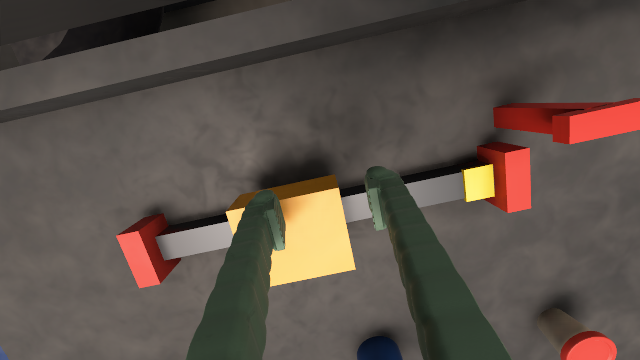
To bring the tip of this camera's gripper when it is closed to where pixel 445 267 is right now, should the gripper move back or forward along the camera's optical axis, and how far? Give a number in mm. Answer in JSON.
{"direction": "back", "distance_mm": 132}

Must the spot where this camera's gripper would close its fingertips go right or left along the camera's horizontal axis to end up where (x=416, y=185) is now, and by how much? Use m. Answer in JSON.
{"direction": "right", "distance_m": 0.100}

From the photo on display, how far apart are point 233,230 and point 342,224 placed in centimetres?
10.0

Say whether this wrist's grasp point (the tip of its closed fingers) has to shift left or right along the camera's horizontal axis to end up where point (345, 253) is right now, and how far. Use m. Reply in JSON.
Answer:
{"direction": "right", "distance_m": 0.021}

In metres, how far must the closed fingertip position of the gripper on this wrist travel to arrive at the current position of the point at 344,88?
0.14

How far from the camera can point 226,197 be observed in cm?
33.5

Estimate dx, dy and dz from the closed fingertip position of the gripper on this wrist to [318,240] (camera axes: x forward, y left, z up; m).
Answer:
(0.031, 0.005, -0.037)

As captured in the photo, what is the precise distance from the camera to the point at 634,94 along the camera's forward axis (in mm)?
312

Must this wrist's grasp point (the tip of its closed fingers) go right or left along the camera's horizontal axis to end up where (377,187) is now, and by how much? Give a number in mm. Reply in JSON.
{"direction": "right", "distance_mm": 36}

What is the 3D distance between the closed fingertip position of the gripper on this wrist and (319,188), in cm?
3.0

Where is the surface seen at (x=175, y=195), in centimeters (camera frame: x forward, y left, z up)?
(33.3, 17.1, -1.8)

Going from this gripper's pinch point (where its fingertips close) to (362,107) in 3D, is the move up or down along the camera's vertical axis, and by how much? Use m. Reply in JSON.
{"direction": "up", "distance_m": 0.099}

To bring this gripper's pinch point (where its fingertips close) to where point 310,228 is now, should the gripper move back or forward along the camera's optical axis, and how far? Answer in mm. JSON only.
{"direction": "forward", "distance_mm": 27}

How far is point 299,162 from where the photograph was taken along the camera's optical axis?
0.33 meters

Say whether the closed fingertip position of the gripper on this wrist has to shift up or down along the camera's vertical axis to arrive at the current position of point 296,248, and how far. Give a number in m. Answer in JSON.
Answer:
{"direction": "down", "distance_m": 0.045}

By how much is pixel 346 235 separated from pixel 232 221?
105mm

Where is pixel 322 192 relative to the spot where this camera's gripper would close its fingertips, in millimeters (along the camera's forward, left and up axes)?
(19, 1, 8)

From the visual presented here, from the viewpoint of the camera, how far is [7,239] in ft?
1.13

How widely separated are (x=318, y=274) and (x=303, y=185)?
88 mm

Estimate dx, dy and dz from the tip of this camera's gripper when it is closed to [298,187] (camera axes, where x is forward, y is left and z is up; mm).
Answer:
(47, 25, 12)
